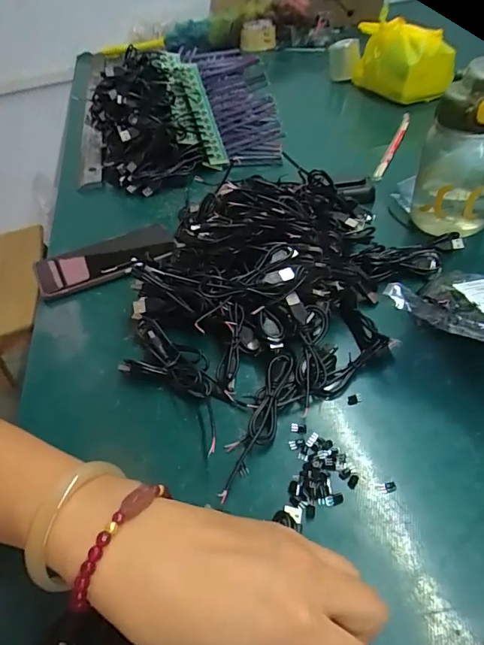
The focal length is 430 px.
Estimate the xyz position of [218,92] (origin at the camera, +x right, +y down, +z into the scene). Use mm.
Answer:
(-37, -356, 673)

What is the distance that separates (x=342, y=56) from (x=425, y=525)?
2.819ft

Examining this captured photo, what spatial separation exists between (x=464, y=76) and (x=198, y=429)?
41.4cm

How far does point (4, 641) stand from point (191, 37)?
121.1 cm

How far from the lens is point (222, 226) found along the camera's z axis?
0.462 m

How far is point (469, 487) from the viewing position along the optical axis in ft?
0.983

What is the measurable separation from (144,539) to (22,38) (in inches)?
40.61

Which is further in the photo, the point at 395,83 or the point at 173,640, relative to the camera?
the point at 395,83

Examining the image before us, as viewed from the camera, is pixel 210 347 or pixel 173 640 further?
pixel 210 347

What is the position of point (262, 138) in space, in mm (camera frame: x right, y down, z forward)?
(33, -291, 686)

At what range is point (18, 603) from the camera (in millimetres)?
256

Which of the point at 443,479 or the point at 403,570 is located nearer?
the point at 403,570

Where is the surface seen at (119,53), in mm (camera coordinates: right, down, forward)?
(-307, -674, 1088)

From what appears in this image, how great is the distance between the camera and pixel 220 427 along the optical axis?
348 mm

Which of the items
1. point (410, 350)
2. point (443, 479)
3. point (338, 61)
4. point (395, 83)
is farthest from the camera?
point (338, 61)

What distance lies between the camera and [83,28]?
70.8 cm

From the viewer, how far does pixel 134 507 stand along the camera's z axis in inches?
7.75

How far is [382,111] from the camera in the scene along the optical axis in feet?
2.737

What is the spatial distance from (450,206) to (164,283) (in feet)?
1.135

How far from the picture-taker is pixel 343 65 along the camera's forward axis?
87.4 cm

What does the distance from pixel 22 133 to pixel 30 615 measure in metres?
1.354

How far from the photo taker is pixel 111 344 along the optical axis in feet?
1.377

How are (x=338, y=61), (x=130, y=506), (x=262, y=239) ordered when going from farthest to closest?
(x=338, y=61), (x=262, y=239), (x=130, y=506)
